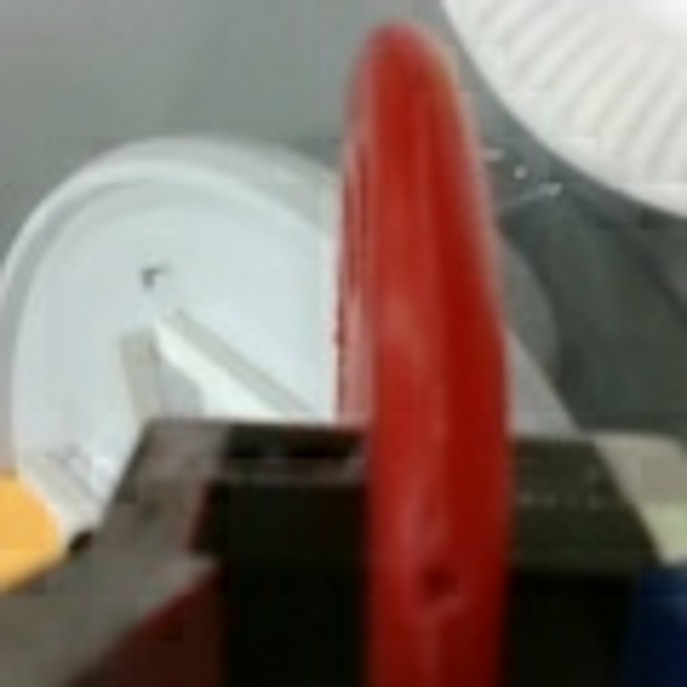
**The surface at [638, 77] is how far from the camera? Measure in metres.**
0.217 m

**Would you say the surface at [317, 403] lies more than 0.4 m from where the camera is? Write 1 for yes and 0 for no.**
0

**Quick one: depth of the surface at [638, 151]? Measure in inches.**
8.4 in

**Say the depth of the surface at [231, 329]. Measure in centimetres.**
23.0 cm

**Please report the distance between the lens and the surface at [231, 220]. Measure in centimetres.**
21.4 cm

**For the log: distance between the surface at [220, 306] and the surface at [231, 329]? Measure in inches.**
0.3 in

